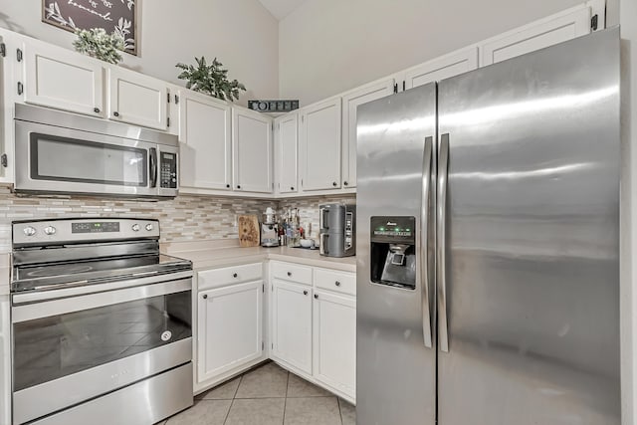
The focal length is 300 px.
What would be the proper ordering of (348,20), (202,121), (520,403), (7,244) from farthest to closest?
(348,20)
(202,121)
(7,244)
(520,403)

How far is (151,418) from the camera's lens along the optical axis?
1.64 metres

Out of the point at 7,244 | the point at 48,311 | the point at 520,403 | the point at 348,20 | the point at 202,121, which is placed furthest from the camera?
the point at 348,20

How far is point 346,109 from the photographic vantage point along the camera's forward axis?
2.13 meters

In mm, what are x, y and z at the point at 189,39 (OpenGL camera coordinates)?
(-1095, 1471, -2508)

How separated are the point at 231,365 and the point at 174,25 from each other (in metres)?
2.69

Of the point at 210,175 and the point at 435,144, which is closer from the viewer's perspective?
the point at 435,144

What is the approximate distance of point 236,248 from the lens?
8.43ft

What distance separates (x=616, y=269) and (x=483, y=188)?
1.40 feet

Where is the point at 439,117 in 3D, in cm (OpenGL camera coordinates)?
(49, 39, -121)

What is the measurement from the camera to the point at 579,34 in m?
1.28

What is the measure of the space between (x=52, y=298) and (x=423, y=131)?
1806 mm

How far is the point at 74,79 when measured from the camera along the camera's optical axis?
5.32 feet

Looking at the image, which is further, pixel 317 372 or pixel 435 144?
pixel 317 372

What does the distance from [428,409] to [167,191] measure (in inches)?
74.3

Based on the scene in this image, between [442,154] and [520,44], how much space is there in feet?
2.69

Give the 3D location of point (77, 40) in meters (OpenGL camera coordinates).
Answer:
(-1.50, 1.07, -1.84)

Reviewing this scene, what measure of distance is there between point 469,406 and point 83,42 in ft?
8.95

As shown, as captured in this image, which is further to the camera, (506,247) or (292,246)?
(292,246)

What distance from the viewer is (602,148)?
875 millimetres

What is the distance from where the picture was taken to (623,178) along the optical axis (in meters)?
0.99

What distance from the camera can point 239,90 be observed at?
2.81 m

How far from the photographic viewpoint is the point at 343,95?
2145 mm
